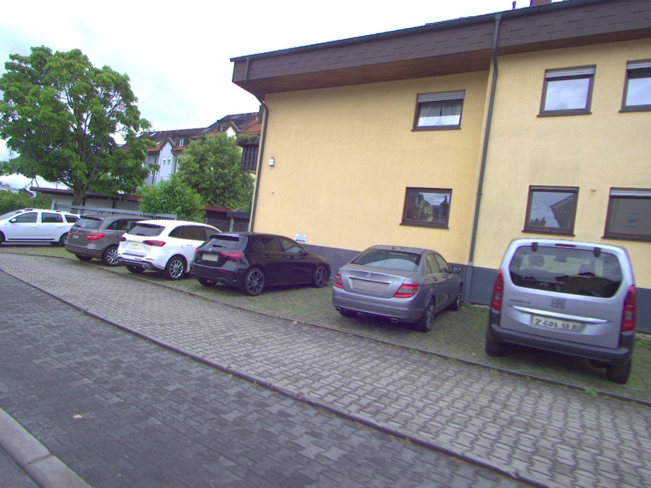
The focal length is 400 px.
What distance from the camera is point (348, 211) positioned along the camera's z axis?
13418 millimetres

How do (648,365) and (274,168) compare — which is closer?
(648,365)

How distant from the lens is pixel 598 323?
5.26 meters

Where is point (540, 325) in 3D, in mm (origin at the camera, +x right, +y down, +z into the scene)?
(2945, 1083, 5563)

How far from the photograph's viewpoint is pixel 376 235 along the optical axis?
12.9 metres

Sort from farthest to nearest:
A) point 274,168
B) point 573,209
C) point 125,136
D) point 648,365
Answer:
point 125,136
point 274,168
point 573,209
point 648,365

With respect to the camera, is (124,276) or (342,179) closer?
(124,276)

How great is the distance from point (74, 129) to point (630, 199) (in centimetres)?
2656

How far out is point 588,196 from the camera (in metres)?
9.55

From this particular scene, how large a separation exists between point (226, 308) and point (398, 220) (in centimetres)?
649

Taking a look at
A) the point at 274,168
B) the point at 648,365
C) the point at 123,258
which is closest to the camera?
the point at 648,365

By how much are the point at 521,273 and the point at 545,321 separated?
708 millimetres

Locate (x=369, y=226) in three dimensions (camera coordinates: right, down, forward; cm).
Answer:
(142, -53, 1301)

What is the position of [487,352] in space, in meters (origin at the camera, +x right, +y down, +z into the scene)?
(2.59, 1.68, 6.47)

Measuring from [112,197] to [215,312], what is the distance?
2204 cm

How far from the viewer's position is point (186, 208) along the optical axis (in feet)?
60.4

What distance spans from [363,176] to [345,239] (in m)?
2.07

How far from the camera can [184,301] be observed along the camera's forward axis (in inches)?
321

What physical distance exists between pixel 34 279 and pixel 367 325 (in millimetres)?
7465

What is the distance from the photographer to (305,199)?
1430 cm

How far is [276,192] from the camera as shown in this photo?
590 inches

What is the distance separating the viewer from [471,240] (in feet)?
35.3

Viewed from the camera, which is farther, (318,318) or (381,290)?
(318,318)
